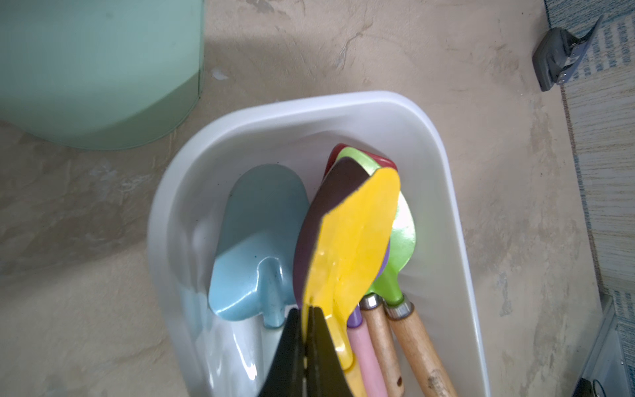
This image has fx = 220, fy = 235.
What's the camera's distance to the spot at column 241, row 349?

Looking through the camera, the spot at column 241, row 349 is about 139 mm away.

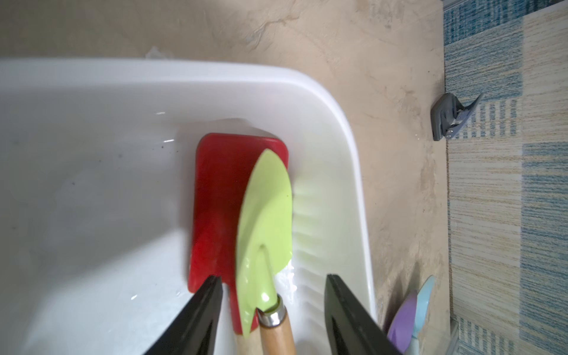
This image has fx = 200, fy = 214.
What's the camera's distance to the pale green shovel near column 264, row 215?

Looking through the camera, the pale green shovel near column 264, row 215 is about 110 mm away.

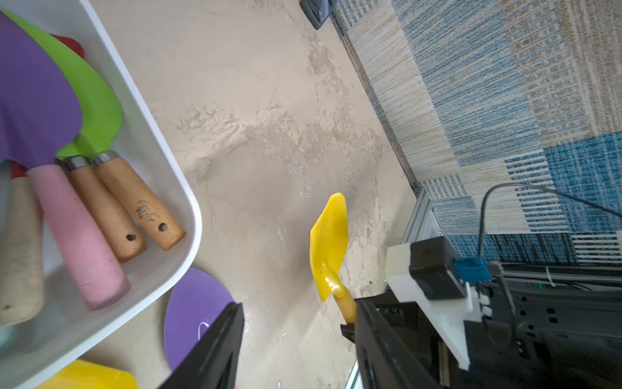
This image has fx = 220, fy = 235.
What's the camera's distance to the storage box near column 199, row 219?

Looking through the camera, the storage box near column 199, row 219 is about 177 mm away.

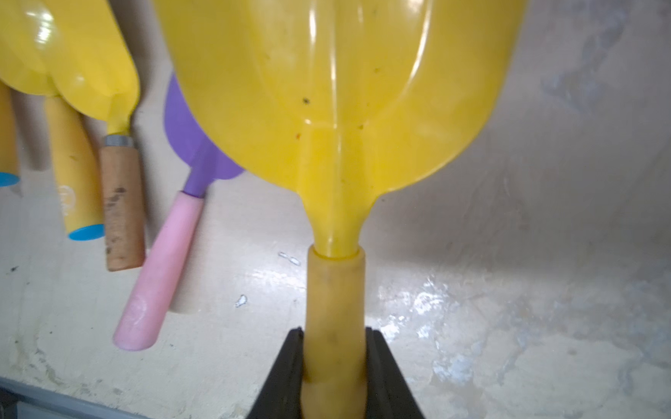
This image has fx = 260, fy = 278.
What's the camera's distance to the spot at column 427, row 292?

Looking through the camera, the spot at column 427, row 292 is about 166 mm away.

